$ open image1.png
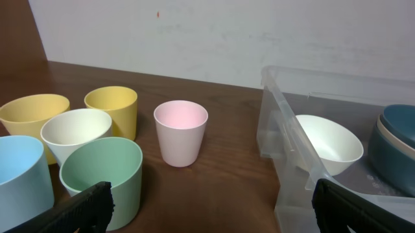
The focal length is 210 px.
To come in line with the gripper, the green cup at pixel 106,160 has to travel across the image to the right.
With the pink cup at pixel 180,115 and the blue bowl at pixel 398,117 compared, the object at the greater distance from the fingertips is the blue bowl.
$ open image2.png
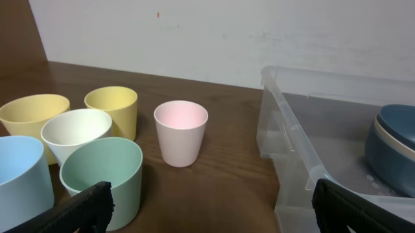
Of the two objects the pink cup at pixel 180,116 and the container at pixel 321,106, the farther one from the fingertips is the container.
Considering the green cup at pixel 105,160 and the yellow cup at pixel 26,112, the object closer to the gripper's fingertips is the green cup.
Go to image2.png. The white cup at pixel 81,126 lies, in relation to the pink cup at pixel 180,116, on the left side of it in the image.
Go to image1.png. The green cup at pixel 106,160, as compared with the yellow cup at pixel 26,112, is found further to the right in the image.
